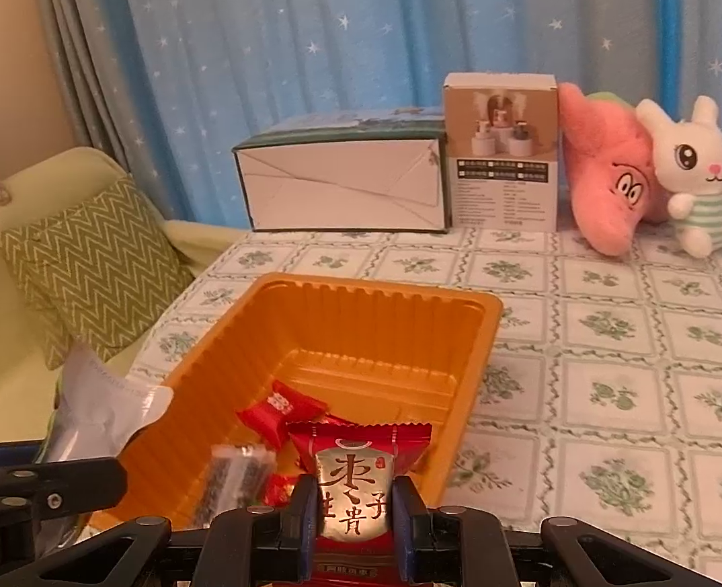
Relative to the camera, is the point at (481,107) nearer than the point at (132,149)?
[A] Yes [B] No
Answer: A
Checking: how far is the point at (23,413) from my camera right now?
[A] 57.6 cm [B] 94.7 cm
Answer: B
What's the depth of the point at (596,141) in this frame?
[A] 53.8 cm [B] 30.9 cm
Answer: A
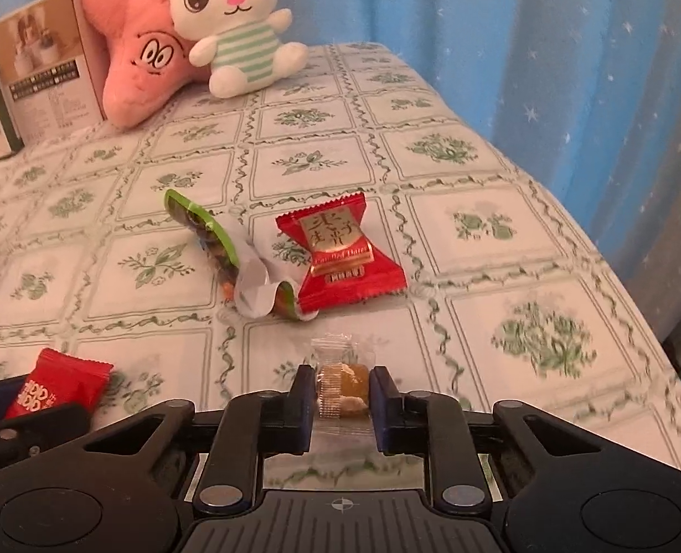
Relative to the camera, is the point at (388,80) nearer than the point at (667,436)?
[A] Yes [B] No
Answer: B
Checking: how far is the point at (52,117) from my camera right now?
[A] 40.3 cm [B] 88.2 cm
Answer: A
What's the depth of the point at (252,423) in this frame?
[A] 15.3 cm [B] 8.1 cm
Answer: B
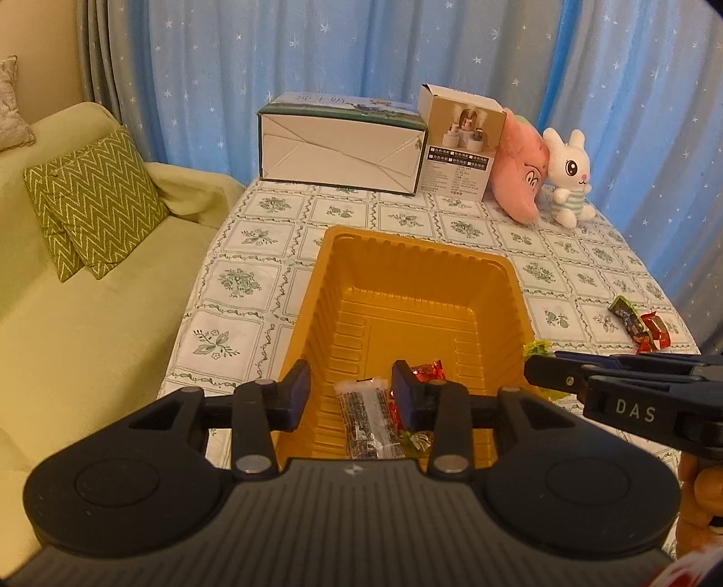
Relative to the camera, is the point at (268,448) nearer than the point at (387,61)?
[A] No [B] Yes
Answer: B
Checking: how far is the point at (113,362) from my camera right now?
[A] 149.2 cm [B] 97.2 cm [C] 41.3 cm [D] 63.3 cm
Answer: D
What's the depth of the point at (494,393) in this frame?
[A] 29.2 cm [B] 15.0 cm [C] 111.8 cm [D] 57.2 cm
Answer: A
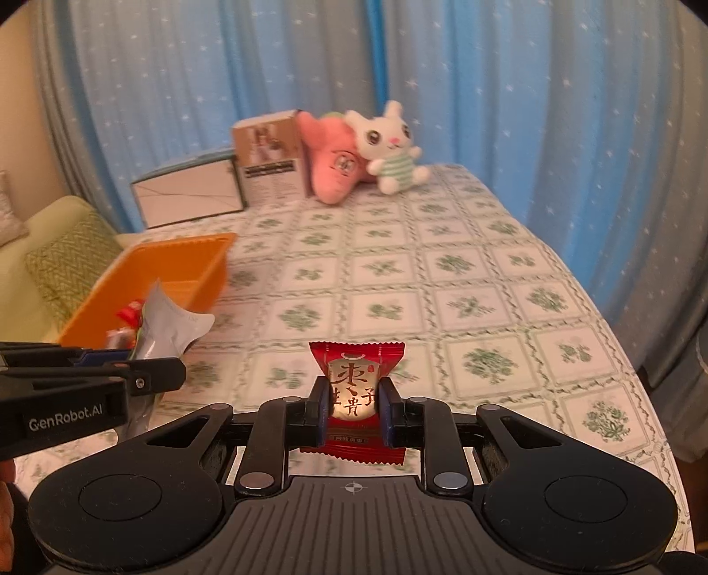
Relative to the camera, is the point at (378,215) nearer than the point at (305,73)?
[A] Yes [B] No
Answer: A
Checking: how far is the point at (292,421) from my camera right now?
[A] 8.9 cm [B] 13.7 cm [C] 21.1 cm [D] 32.5 cm
Answer: A
What's the depth of the point at (584,108) in this frame?
[A] 24.9 cm [B] 37.3 cm [C] 56.0 cm
Answer: C
